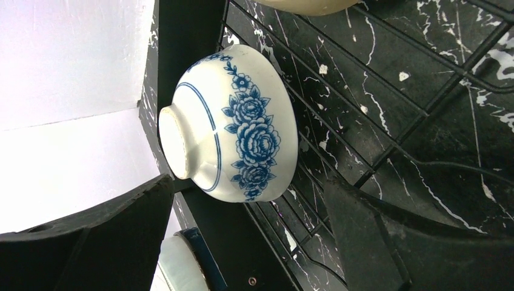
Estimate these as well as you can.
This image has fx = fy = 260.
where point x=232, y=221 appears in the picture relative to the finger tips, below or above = below
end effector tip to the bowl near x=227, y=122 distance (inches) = 1.3
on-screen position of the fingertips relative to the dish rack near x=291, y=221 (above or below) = above
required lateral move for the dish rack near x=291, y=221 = right
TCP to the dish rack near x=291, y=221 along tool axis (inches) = 0.6
